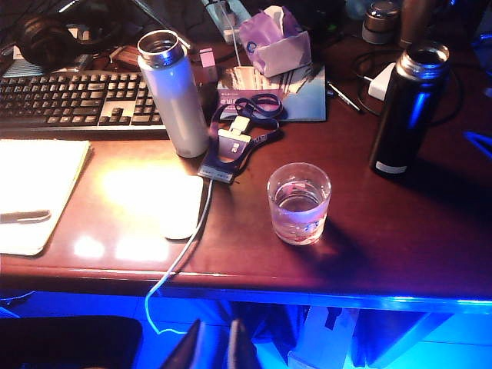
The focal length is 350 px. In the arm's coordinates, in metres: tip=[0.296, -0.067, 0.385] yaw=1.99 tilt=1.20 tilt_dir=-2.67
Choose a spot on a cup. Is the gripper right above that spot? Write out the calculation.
Cup: at (299, 201)
Going straight down, the gripper lands: below the picture
Offset right in the picture ≈ 0.031 m
Offset up in the picture ≈ 0.250 m
Picture right, in the arm's axes = (cos(yaw), sin(yaw)) = (cos(1.99), sin(1.99)) = (-0.407, 0.913)
Picture up, in the arm's axes = (-sin(yaw), cos(yaw)) = (-0.913, -0.407)
Move = offset right × picture right + offset up × picture up = 0.031 × (-0.407, 0.913) + 0.250 × (-0.913, -0.407) = (-0.241, -0.073) m
Target = tip + move = (0.296, -0.067) + (-0.241, -0.073) = (0.055, -0.140) m
Length of the move = √((-0.241)² + (-0.073)²) = 0.252 m
Lined up (within 0.02 m)? 0.252 ≥ 0.02, so no
